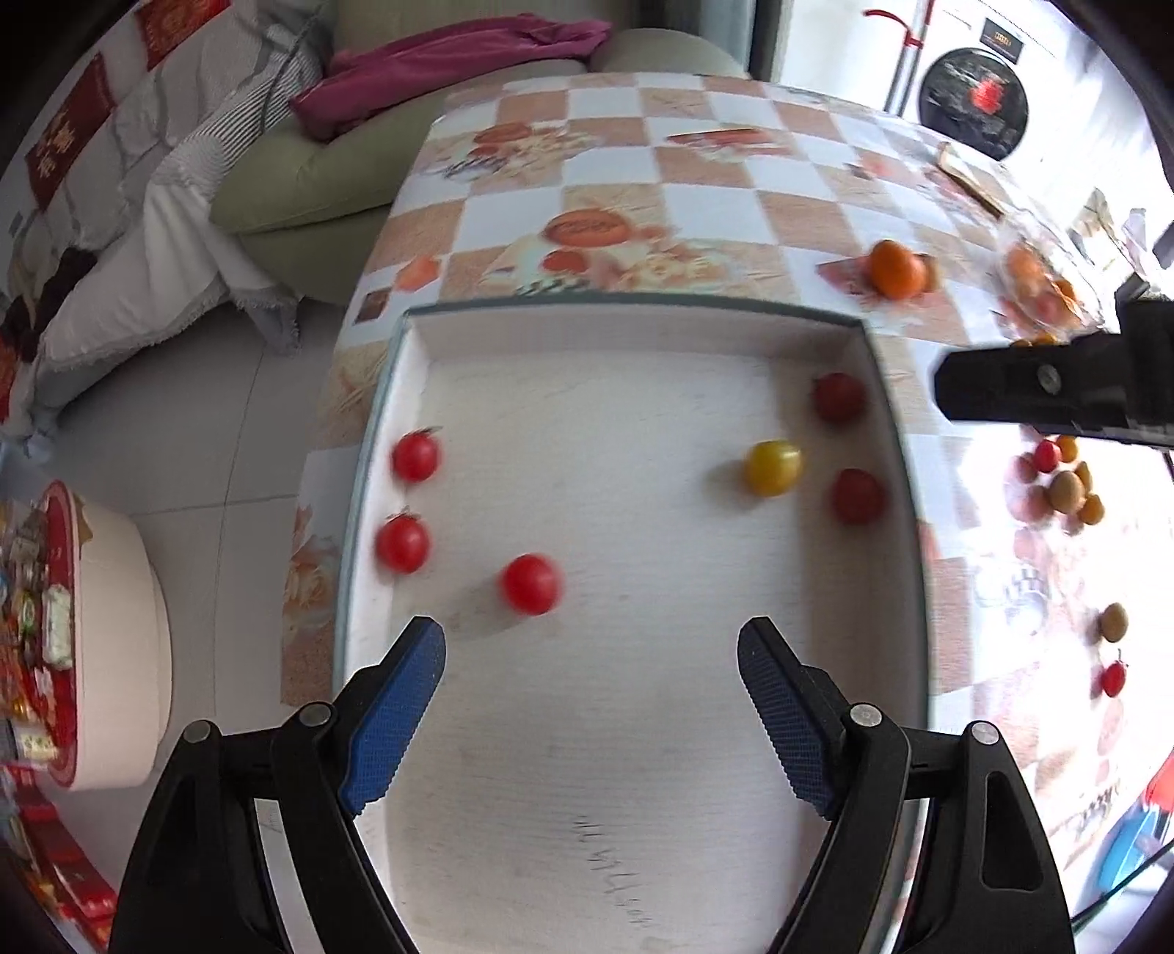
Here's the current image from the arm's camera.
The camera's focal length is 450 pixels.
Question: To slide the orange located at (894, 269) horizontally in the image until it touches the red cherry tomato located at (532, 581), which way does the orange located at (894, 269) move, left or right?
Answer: Left.

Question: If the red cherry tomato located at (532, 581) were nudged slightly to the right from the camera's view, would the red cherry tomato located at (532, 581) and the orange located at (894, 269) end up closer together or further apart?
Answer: Closer together.

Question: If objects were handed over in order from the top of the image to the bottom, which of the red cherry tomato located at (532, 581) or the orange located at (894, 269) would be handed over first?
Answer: The orange.

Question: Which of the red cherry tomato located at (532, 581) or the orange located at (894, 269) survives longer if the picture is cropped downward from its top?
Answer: The red cherry tomato.

